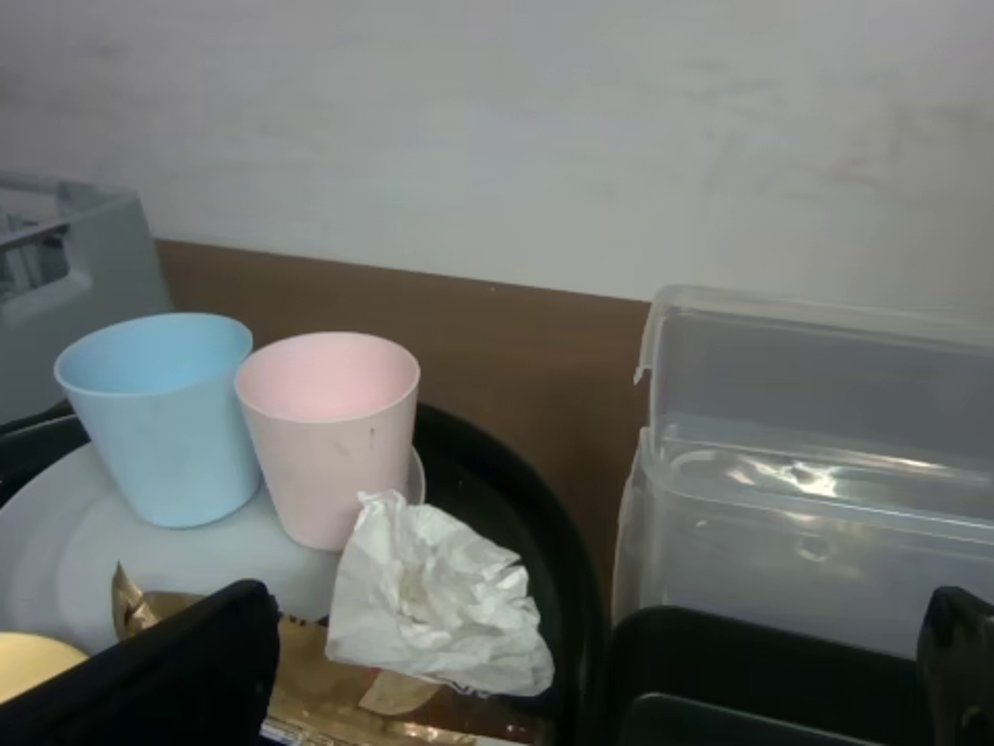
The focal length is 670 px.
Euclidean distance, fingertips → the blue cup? Approx. 31.4 cm.
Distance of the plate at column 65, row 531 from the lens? Approx. 31.2 cm.
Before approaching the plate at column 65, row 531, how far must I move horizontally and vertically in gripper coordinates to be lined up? 25.0 cm left, then 12.7 cm down.
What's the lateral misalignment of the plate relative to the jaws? 25.0 cm left.
